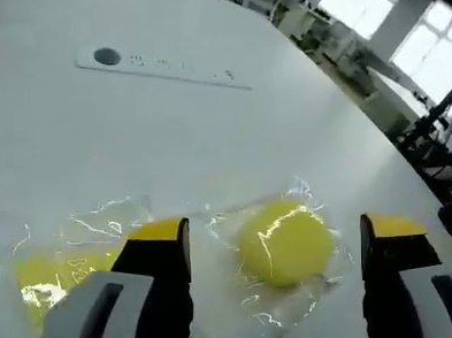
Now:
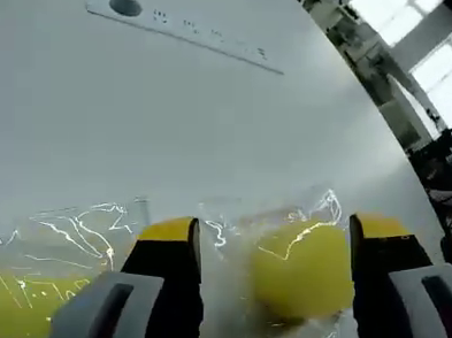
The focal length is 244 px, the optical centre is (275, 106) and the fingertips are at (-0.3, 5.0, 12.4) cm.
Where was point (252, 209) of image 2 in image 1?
[238, 199]
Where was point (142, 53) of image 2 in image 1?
[128, 94]
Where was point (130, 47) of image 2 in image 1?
[118, 90]
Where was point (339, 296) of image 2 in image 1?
[321, 263]
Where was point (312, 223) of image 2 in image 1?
[291, 206]
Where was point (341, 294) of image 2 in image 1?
[321, 262]
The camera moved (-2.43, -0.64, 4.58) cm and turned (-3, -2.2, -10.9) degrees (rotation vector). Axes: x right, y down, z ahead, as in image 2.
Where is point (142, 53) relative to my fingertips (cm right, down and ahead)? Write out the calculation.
Match in image 1: (128, 94)
Lens distortion: too large to triangulate
Depth by eye ≈ 20.5 cm
Right of the camera ≈ -12.8 cm
Down from the camera ≈ -5.1 cm
From the fingertips = (right, down, depth) − fingertips = (-12.8, -5.1, 20.5) − (-0.3, 5.0, 12.4) = (-12.5, -10.1, 8.1) cm
If I closed now, would that point be between the fingertips? no
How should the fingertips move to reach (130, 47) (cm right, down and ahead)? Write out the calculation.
Match in image 1: (118, 90)
Lens distortion: too large to triangulate
Depth by eye ≈ 19.8 cm
Right of the camera ≈ -13.8 cm
Down from the camera ≈ -5.6 cm
From the fingertips = (right, down, depth) − fingertips = (-13.8, -5.6, 19.8) − (-0.3, 5.0, 12.4) = (-13.5, -10.6, 7.4) cm
If I closed now, would that point be between the fingertips? no
